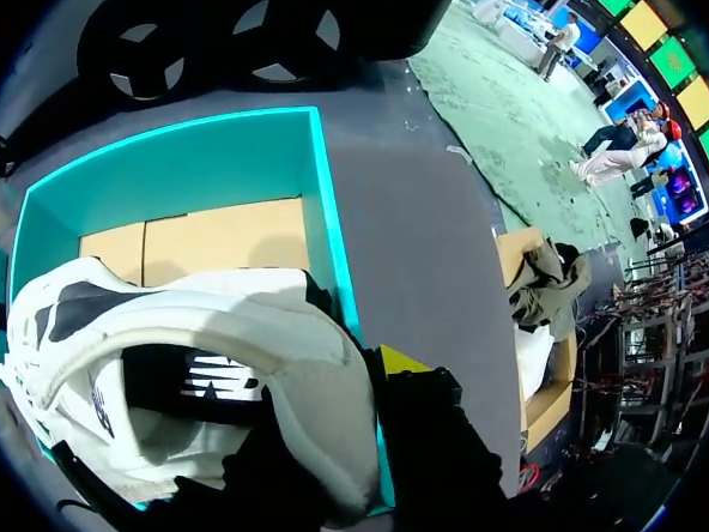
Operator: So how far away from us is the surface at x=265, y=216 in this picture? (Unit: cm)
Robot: Roughly 27.6 cm from the viewpoint.
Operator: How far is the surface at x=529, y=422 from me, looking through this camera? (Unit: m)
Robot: About 0.712 m.
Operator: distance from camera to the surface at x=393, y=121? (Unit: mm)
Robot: The surface at x=393, y=121 sits about 1344 mm away.
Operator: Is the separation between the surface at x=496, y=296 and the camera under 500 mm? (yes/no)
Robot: yes
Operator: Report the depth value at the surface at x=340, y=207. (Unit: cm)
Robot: 30.5 cm from the camera.
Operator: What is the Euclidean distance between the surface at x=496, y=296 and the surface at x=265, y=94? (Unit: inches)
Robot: It comes to 62.2 in.
